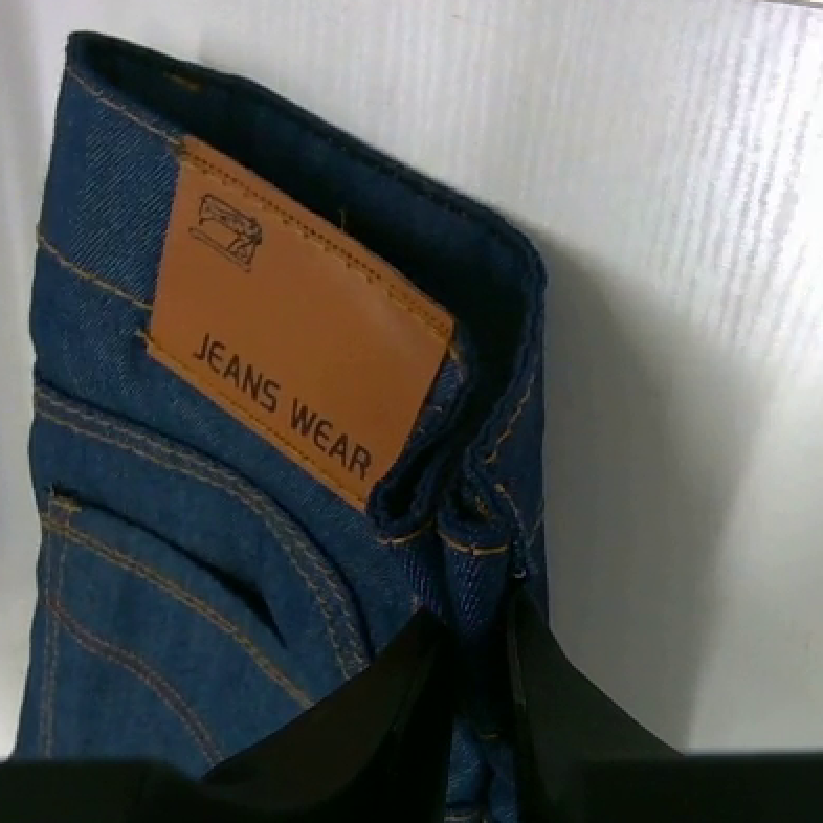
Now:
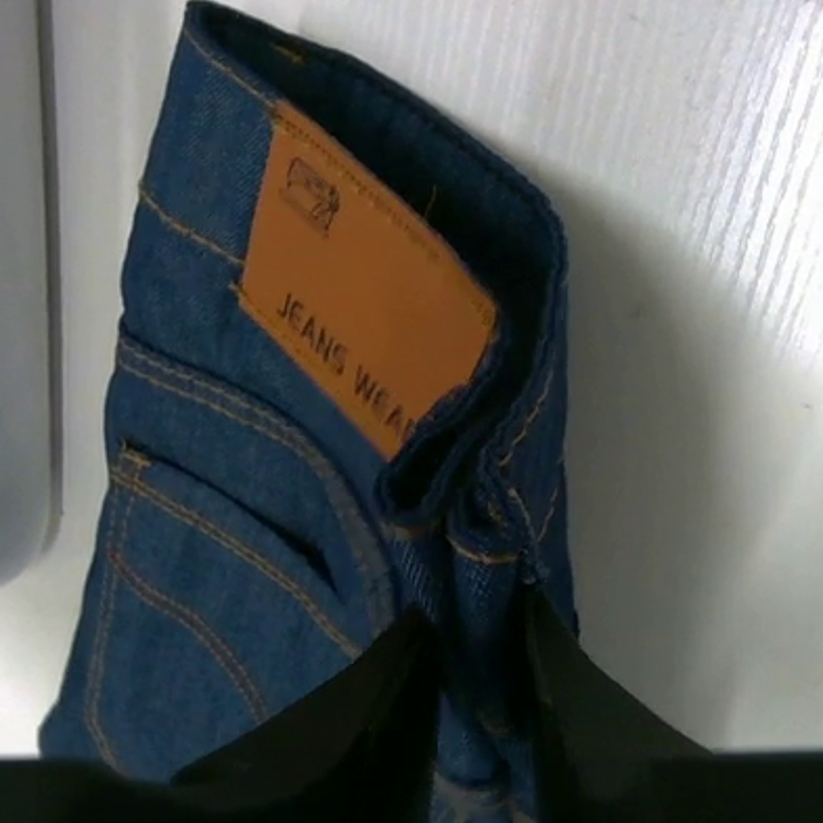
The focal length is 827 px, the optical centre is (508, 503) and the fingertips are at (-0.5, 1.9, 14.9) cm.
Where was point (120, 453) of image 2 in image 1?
[49, 500]
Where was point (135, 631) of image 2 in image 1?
[79, 678]
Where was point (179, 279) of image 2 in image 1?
[85, 326]
